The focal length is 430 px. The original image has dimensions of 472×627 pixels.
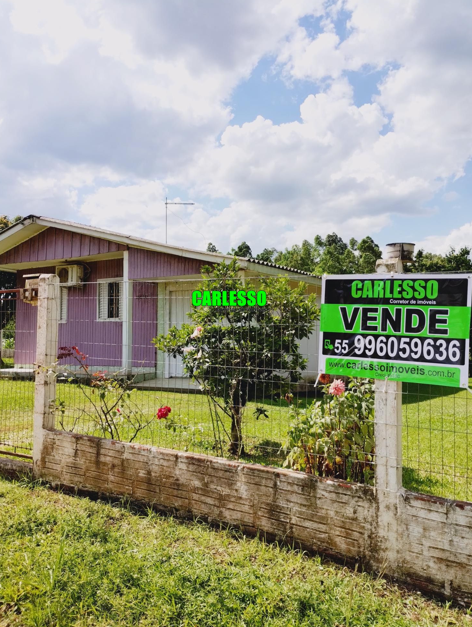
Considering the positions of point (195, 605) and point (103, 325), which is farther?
point (103, 325)

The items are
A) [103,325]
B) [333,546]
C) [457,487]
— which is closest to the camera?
[333,546]

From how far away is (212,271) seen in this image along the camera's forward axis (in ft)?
17.7

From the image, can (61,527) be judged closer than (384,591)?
No

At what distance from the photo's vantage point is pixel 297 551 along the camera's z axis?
3103 mm

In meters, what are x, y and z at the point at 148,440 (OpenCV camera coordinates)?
(-1.12, 1.62, 5.44)

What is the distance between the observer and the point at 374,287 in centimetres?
305

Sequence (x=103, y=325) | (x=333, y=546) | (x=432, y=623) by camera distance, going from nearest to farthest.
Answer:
(x=432, y=623)
(x=333, y=546)
(x=103, y=325)

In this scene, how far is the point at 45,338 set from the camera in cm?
441

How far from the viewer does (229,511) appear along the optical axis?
3.41m

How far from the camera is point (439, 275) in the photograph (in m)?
2.81

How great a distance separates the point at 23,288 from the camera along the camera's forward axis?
4.55 metres

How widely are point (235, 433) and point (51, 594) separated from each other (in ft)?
8.23

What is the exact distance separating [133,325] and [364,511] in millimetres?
8998

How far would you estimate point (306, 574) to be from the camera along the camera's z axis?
9.37 feet

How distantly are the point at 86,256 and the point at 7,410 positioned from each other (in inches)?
227

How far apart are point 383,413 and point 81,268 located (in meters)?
11.5

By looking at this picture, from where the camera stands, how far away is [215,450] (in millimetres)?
4409

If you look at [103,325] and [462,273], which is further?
[103,325]

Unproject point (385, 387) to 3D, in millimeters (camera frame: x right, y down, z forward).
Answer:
(1035, 512, 2957)

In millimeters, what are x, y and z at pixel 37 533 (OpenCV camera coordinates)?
(-1551, 1727, 3340)

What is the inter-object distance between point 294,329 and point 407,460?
1936mm

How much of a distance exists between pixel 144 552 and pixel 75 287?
36.6 feet
